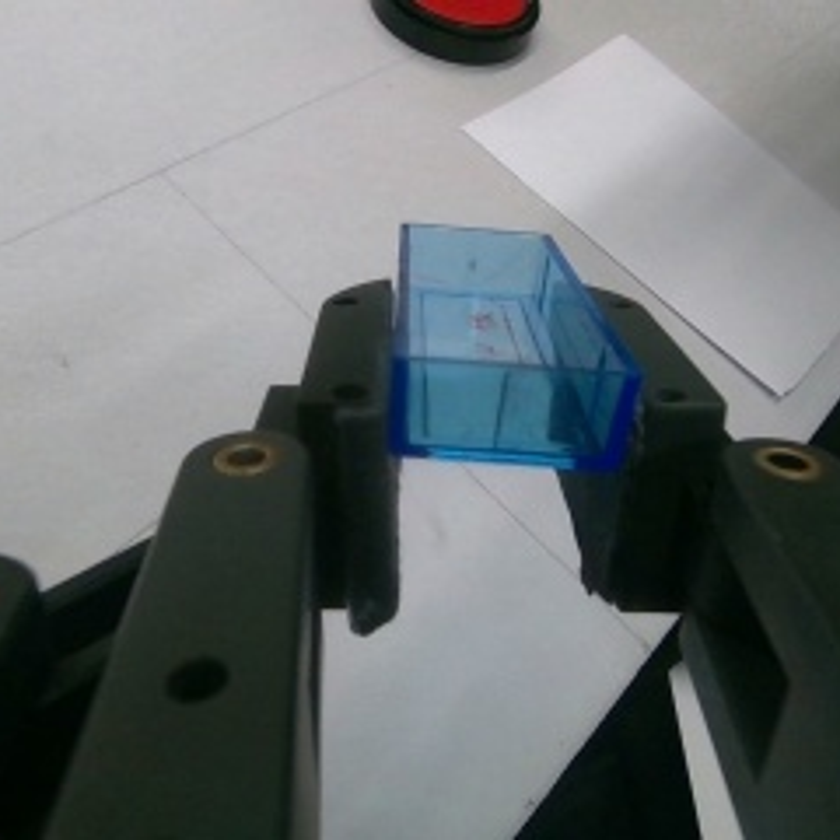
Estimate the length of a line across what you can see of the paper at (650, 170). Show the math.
Real size ~ 14.3 cm
Opposite edges: (547, 85), (838, 327)
Size in the image = sqrt((838 - 547)**2 + (327 - 85)**2) = 378 px
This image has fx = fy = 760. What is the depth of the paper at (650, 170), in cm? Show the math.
Depth = focal length * real size / size in the image = 760 * 14.3 / 378 = 28.8 cm
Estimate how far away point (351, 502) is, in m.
0.085
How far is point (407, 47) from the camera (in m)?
0.293
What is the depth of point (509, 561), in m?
0.196
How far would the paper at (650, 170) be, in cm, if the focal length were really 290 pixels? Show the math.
Depth = focal length * real size / size in the image = 290 * 14.3 / 378 = 11.0 cm
